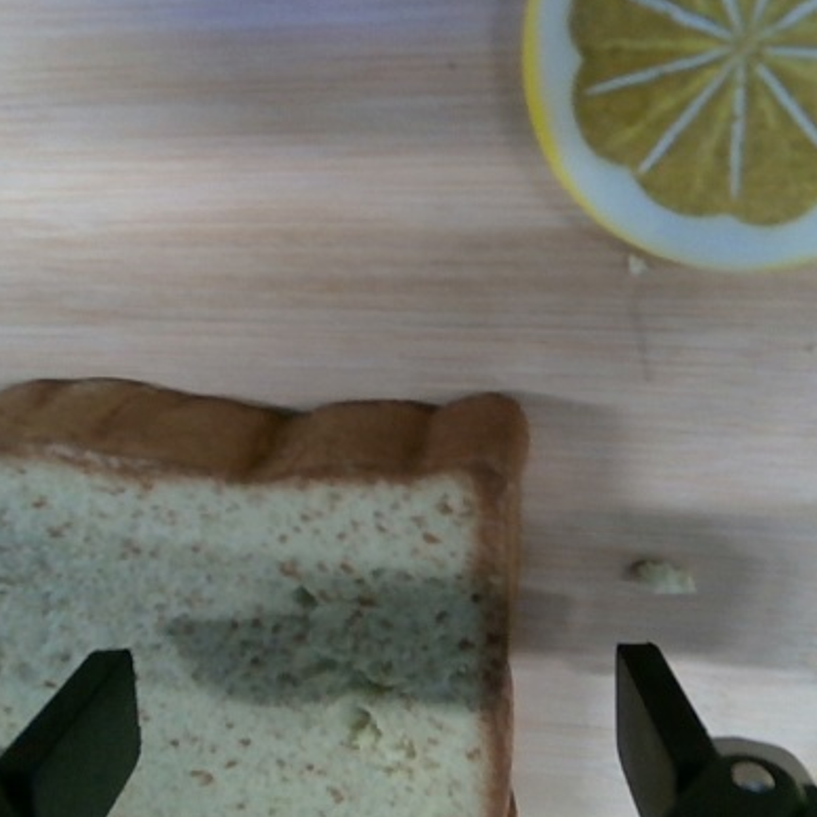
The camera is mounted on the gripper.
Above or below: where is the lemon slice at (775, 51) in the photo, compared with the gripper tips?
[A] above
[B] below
A
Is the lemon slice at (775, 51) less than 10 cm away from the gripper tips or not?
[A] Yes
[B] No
B
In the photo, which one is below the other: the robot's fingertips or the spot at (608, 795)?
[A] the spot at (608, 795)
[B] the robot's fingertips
A
